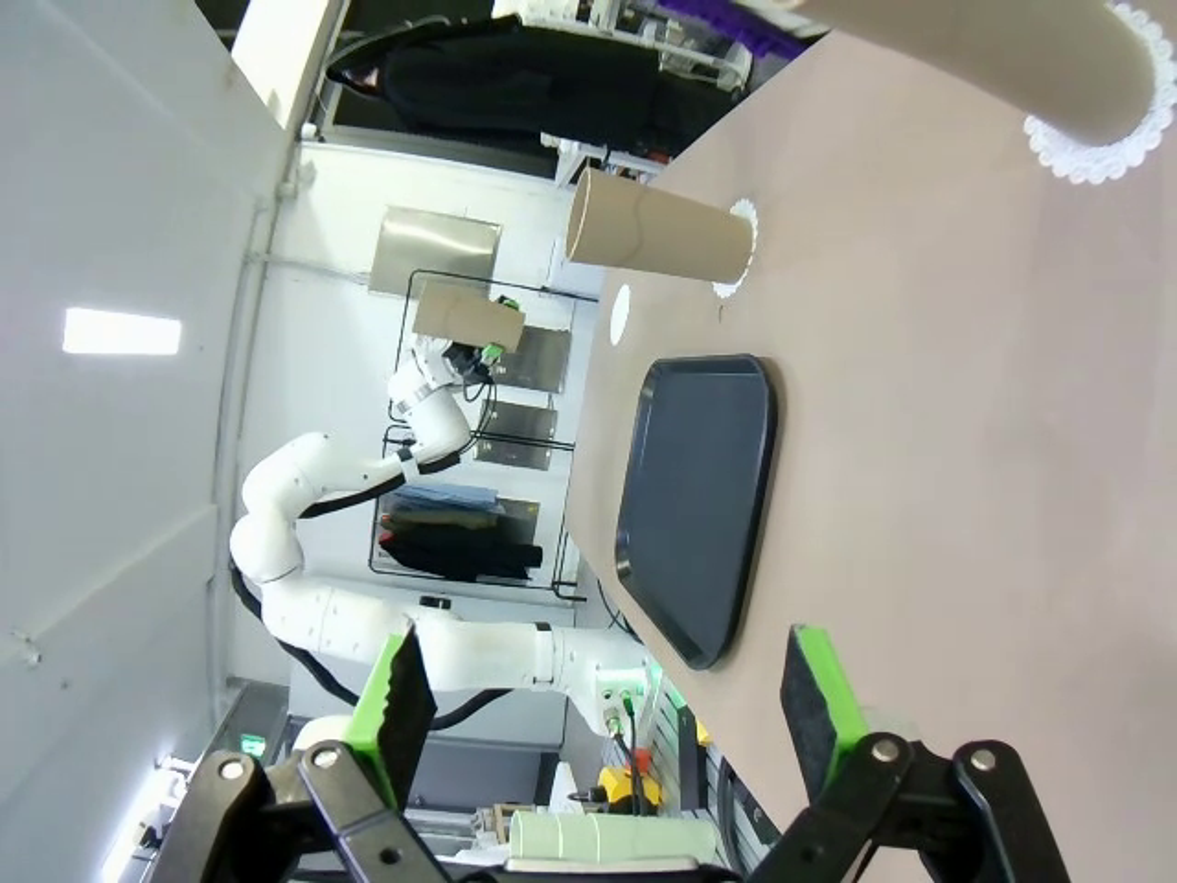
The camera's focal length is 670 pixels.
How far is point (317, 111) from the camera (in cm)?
404.4
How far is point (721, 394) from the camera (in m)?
0.582
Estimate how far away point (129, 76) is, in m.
1.813
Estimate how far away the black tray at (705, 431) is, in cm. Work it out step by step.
Actual span ≈ 26.3 cm
Edges: (668, 639), (718, 356)
Apparent span = √((718 − 668)² + (639 − 356)²) = 287 px
Depth = focal length × actual span / apparent span = 670 × 26.3 / 287 = 61.4 cm
